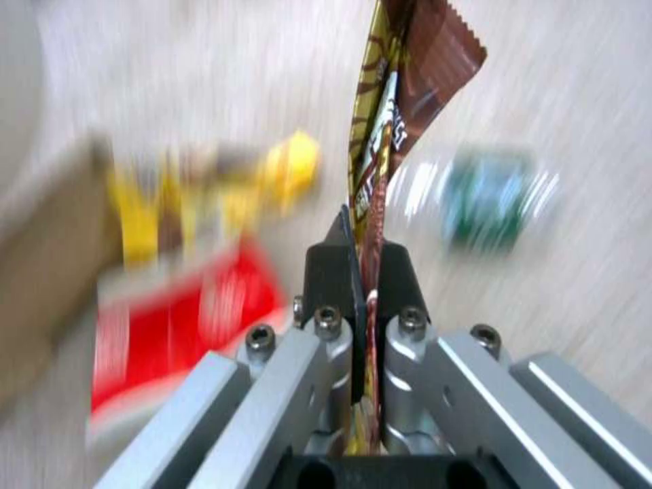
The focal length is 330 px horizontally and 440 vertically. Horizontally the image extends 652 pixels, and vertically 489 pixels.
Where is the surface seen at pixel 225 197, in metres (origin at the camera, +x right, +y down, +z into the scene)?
(-0.091, -0.034, 0.303)

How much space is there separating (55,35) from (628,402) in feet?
2.562

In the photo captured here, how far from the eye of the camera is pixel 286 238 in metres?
0.287

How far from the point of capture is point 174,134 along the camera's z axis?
1.225ft

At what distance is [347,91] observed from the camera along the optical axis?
0.382 m

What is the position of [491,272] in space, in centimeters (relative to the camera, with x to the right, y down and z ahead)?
(12.9, 1.5, 25.7)

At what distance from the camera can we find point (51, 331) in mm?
264

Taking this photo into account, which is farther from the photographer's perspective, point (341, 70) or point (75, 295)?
point (341, 70)

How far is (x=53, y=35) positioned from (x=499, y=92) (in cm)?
66.8

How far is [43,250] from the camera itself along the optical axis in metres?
0.259

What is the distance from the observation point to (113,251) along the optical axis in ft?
0.962

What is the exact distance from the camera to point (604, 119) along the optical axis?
0.329 meters

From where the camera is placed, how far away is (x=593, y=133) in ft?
1.050

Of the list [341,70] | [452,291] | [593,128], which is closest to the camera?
[452,291]

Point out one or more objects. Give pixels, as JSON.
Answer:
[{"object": "brown-and-gold snack wrapper", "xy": [380, 149]}]

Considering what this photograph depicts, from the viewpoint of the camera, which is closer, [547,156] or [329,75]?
[547,156]

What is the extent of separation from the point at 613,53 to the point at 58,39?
2.553 ft
